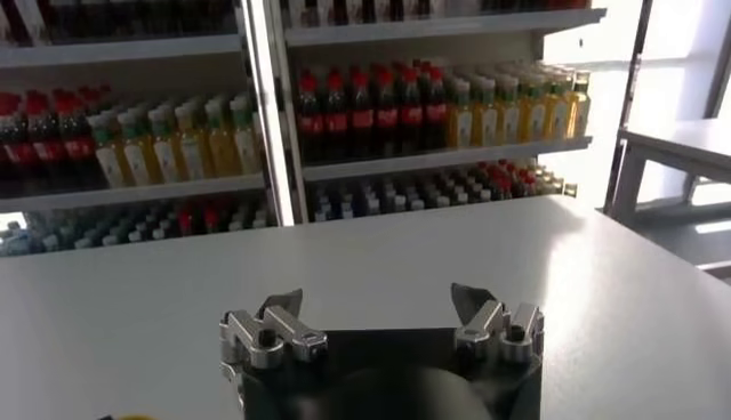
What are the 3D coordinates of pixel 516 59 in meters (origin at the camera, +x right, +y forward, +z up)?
(0.557, 1.404, 0.572)

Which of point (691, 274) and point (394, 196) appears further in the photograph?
point (394, 196)

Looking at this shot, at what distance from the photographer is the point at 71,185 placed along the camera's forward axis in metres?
1.017

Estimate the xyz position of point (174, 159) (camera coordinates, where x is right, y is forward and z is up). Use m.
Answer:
(-0.535, 1.020, 0.143)

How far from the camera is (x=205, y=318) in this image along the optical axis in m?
0.371

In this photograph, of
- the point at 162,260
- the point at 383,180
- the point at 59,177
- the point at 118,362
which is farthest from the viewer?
the point at 383,180

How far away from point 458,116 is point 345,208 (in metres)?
0.436

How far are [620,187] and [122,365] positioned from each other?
1174 millimetres

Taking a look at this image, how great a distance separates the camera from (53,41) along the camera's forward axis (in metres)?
0.911

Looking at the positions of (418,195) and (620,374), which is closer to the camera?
(620,374)

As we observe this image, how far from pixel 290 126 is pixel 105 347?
2.357 ft

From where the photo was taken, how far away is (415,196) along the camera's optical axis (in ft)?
3.938

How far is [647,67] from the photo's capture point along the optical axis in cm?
177.0

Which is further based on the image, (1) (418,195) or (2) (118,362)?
(1) (418,195)

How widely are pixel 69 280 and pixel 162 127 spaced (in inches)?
25.63

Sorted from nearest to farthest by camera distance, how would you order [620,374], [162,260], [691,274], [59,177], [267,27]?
1. [620,374]
2. [691,274]
3. [162,260]
4. [267,27]
5. [59,177]

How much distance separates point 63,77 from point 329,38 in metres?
0.918

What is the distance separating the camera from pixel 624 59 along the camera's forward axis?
1.650m

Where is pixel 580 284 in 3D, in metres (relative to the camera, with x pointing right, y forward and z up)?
(0.218, 0.383, -0.075)

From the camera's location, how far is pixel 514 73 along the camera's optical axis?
3.755 feet

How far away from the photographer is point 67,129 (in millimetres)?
955

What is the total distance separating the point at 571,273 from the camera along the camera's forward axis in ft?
1.322

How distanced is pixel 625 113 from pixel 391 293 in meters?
1.000
